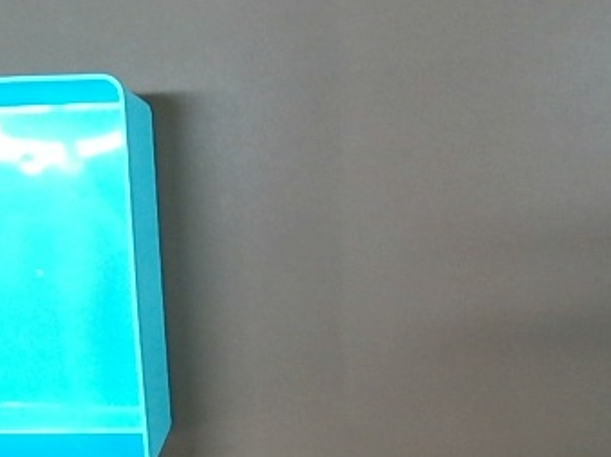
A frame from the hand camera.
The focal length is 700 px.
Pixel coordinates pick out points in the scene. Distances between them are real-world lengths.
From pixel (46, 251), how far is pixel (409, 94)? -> About 349 millimetres apart.
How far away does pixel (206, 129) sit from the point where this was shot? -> The depth is 618 millimetres.
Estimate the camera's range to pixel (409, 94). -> The depth is 603 millimetres.
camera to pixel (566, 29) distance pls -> About 589 millimetres from the camera.
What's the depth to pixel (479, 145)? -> 603 millimetres, roughly.
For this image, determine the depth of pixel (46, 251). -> 638 millimetres from the camera.
